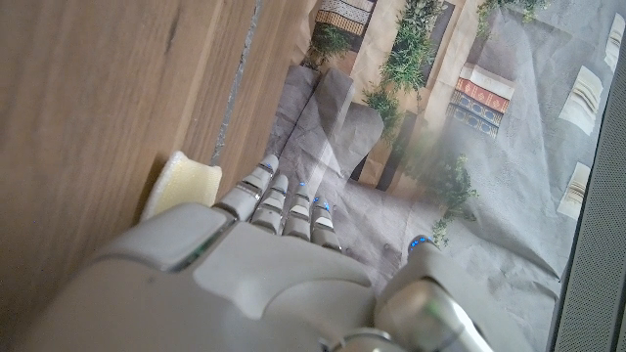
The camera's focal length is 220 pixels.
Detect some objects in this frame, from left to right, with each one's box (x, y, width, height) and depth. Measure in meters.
- yellow sponge: [141, 151, 81, 70], 0.174 m
- gray printed fabric sheet: [268, 0, 358, 351], 0.557 m

